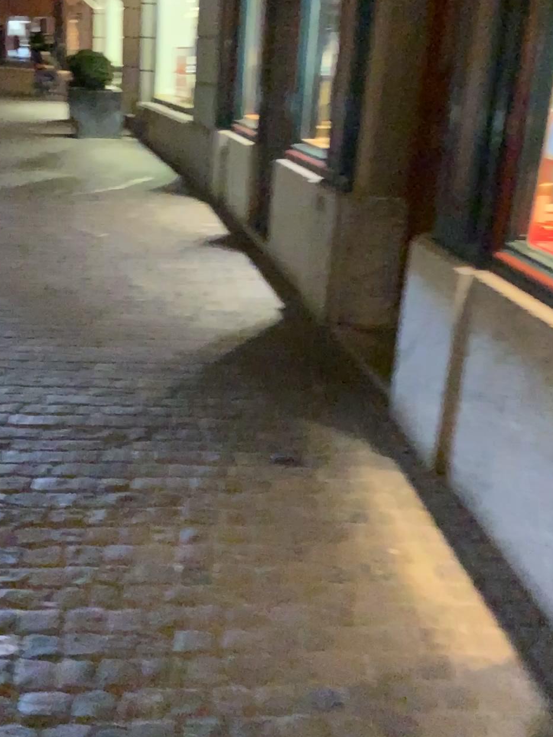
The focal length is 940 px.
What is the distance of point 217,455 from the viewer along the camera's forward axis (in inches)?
129

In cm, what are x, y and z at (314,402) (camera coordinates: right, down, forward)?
(15, 14, 381)

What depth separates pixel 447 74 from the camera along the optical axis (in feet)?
14.3

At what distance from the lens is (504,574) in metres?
2.66

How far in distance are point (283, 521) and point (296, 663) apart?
700mm

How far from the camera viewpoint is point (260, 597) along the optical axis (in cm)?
246

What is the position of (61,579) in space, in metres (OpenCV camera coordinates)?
(-0.57, 0.56, 2.48)

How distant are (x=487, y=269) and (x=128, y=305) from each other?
7.76 ft

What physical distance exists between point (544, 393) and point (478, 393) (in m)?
0.47

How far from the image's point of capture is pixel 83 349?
4227mm

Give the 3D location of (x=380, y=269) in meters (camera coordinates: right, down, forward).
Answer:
(0.51, -0.49, 4.63)

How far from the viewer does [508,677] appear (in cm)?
219

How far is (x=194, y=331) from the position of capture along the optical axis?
4547 mm

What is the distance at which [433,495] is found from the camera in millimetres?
3123

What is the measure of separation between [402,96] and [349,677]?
307cm

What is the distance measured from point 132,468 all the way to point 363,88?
7.80ft

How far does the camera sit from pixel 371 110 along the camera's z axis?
449cm
